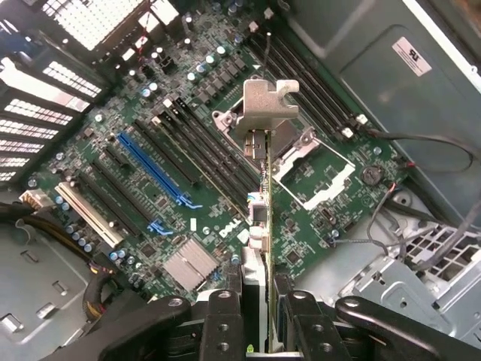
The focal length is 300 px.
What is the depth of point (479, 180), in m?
0.248
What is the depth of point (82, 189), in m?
0.315
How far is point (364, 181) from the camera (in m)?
0.320
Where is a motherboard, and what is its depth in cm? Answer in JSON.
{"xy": [151, 184], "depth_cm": 31.7}
